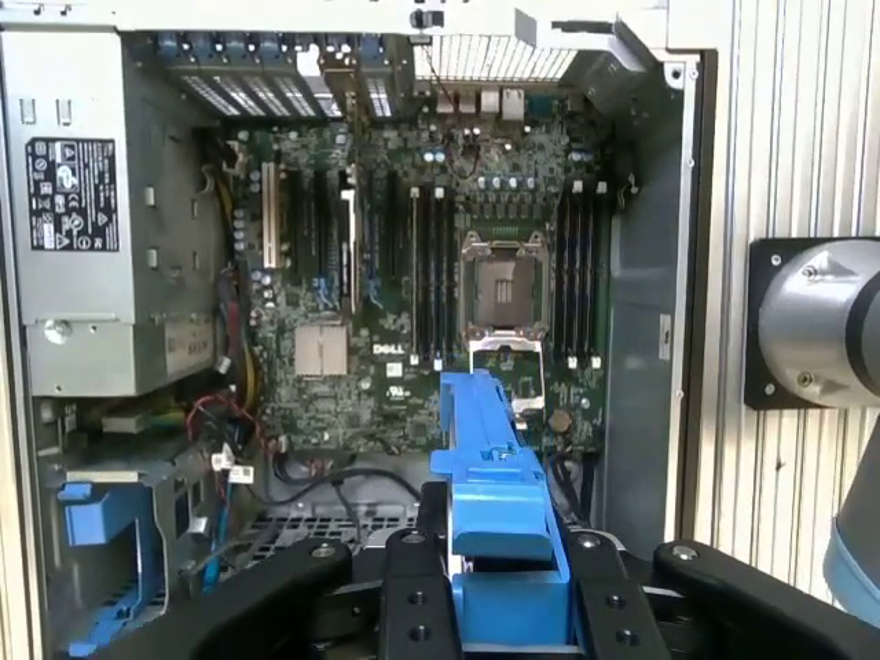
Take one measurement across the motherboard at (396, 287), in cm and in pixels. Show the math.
Real span ≈ 31.2 cm
Edge pixels: (249, 298), (607, 272)
Span in the image = sqrt((607 - 249)^2 + (298 - 272)^2) = 359 px
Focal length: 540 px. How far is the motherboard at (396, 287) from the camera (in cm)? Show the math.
Depth = focal length * real span / span in the image = 540 * 31.2 / 359 = 46.9 cm
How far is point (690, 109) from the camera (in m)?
0.315
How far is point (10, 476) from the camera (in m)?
0.322
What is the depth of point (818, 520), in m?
0.528
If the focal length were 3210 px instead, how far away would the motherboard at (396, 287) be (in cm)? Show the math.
Depth = focal length * real span / span in the image = 3210 * 31.2 / 359 = 279.0 cm
